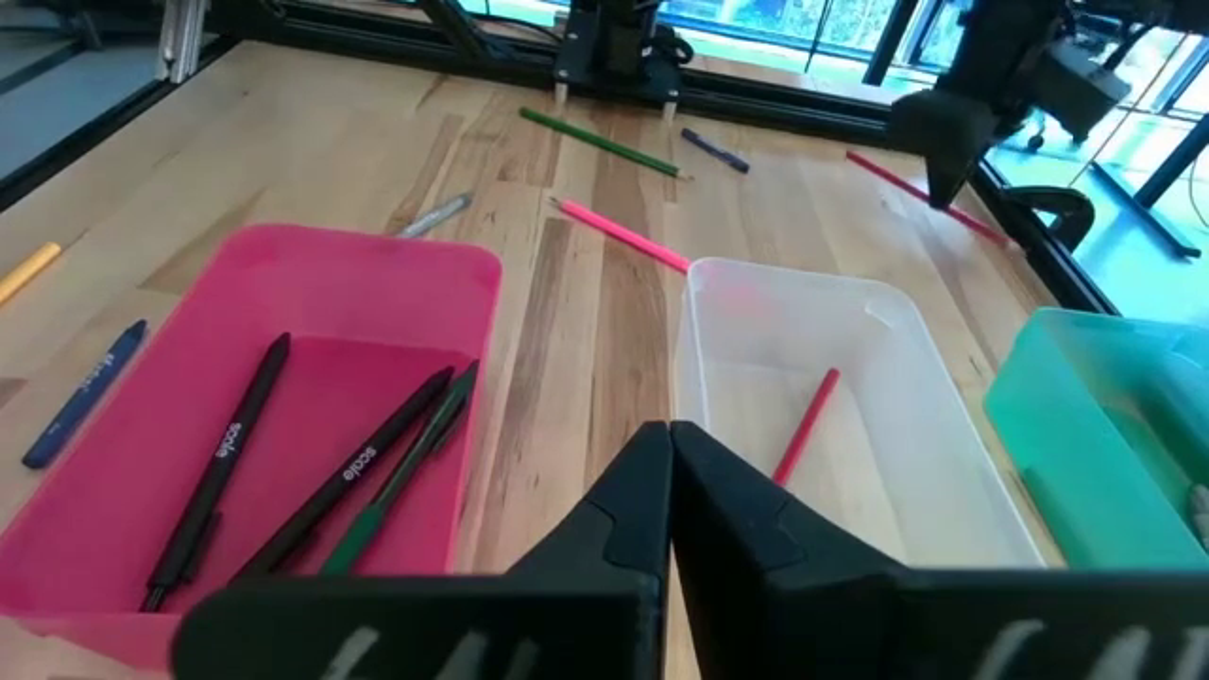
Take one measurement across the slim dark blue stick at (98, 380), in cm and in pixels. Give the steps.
Actual size: about 8.5 cm
Edges: (31, 467), (145, 321)
Size in pixels = sqrt((145 - 31)^2 + (467 - 321)^2) = 185 px
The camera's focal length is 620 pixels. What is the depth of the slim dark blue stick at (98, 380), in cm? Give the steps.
Depth = focal length * actual size / size in pixels = 620 * 8.5 / 185 = 28.5 cm
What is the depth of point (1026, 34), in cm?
41.7
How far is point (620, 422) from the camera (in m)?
0.32
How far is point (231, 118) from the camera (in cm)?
47.6
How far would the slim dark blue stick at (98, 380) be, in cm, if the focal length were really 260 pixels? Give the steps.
Depth = focal length * actual size / size in pixels = 260 * 8.5 / 185 = 11.9 cm
